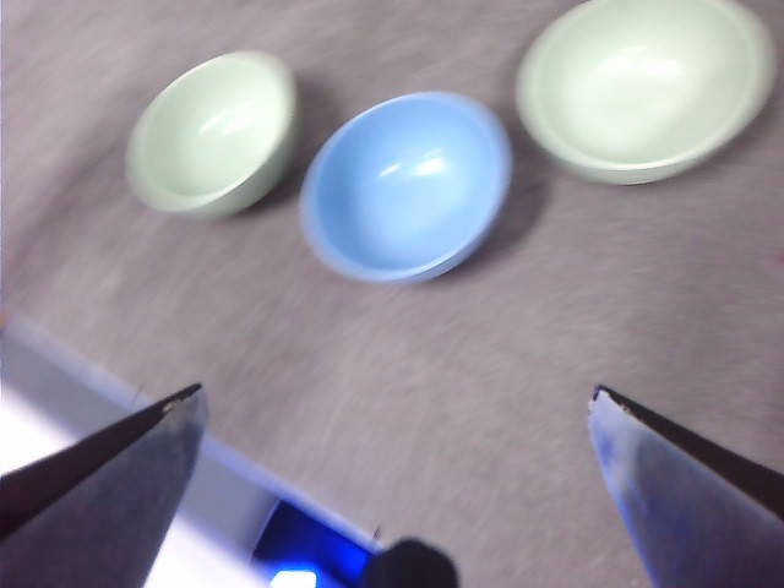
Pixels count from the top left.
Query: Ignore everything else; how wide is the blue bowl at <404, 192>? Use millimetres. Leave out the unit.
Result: 139
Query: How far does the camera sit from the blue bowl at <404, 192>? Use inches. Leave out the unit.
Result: 16.3
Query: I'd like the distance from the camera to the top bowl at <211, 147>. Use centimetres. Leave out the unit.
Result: 48.0
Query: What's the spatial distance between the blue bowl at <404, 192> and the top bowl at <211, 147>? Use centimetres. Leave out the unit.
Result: 18.7
